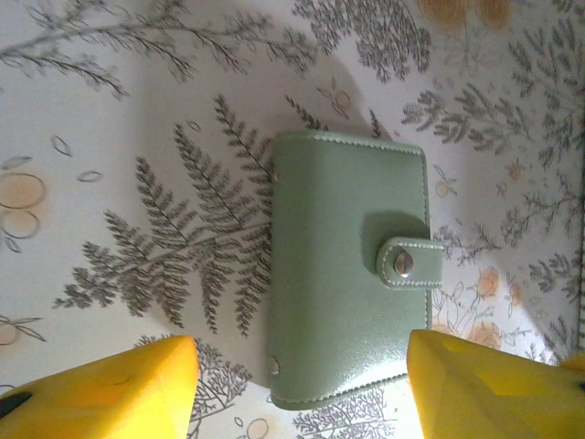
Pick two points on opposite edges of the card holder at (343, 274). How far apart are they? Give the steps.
Real span ≈ 10.4 cm
Opposite edges: (348, 135), (348, 395)
Span in the image = 395 - 135 = 260 px
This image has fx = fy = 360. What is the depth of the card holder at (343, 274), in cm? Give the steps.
Distance from the camera = focal length × real span / span in the image = 360 × 10.4 / 260 = 14.4 cm
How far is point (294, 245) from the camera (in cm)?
13.4
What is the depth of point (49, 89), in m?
0.111
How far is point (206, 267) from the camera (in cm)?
13.3
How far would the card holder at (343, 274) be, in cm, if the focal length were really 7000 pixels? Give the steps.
Distance from the camera = focal length × real span / span in the image = 7000 × 10.4 / 260 = 280.0 cm
